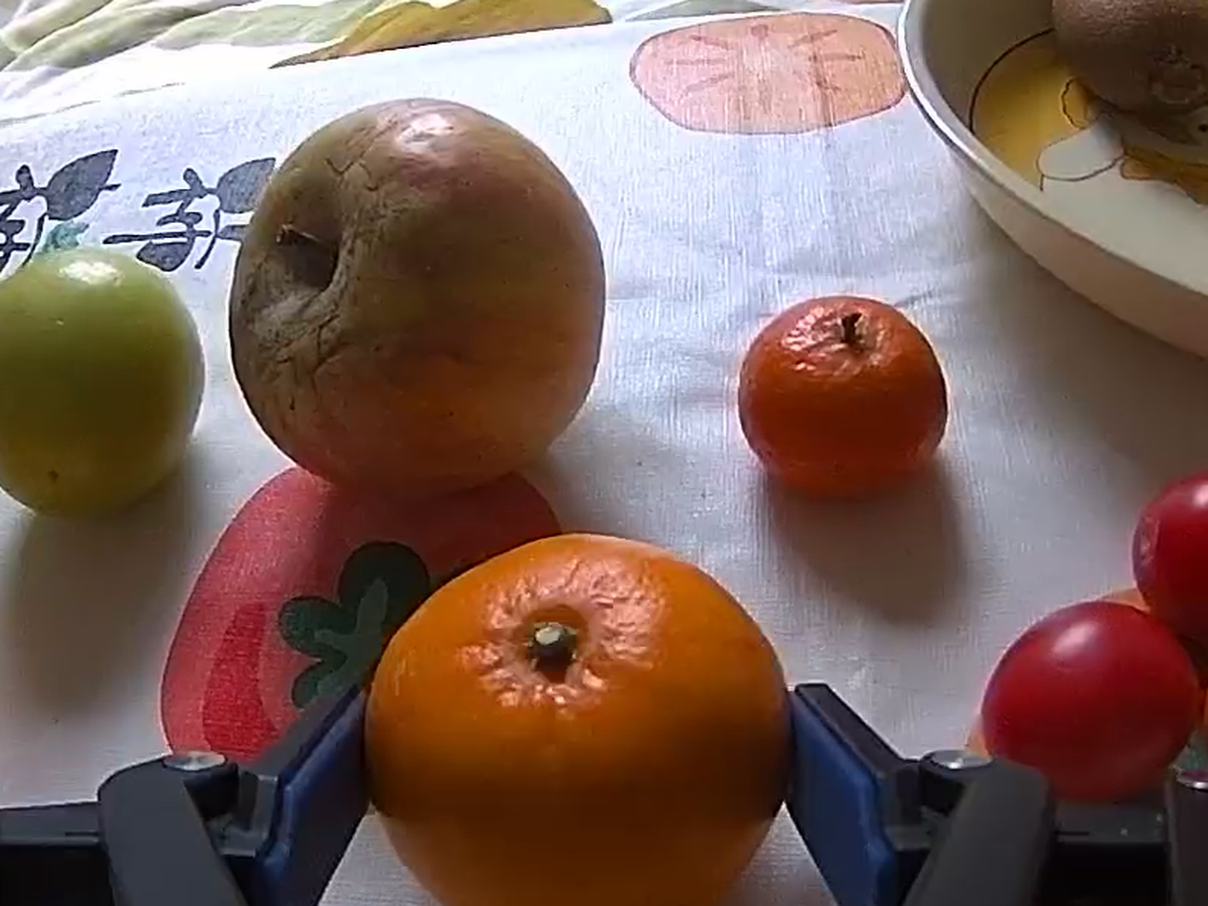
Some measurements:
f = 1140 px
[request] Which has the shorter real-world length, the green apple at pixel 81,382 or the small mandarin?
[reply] The small mandarin
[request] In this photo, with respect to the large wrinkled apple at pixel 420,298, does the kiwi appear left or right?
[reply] Right
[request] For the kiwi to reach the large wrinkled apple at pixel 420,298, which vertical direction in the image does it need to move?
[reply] Down
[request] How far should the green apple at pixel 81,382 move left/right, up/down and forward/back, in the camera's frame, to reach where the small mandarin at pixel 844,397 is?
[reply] Right by 5.7 inches, then down by 0.2 inches, then back by 0.7 inches
